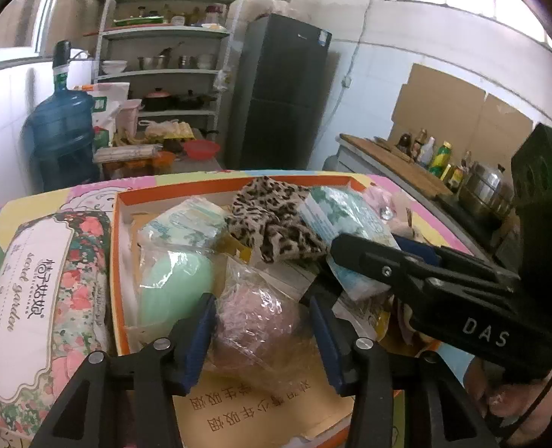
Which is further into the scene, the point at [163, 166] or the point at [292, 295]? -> the point at [163, 166]
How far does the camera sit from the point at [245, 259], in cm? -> approximately 14.8 cm
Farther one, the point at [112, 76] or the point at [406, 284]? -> the point at [112, 76]
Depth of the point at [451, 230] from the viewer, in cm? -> approximately 65.8 cm
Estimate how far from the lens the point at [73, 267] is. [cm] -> approximately 8.2 cm
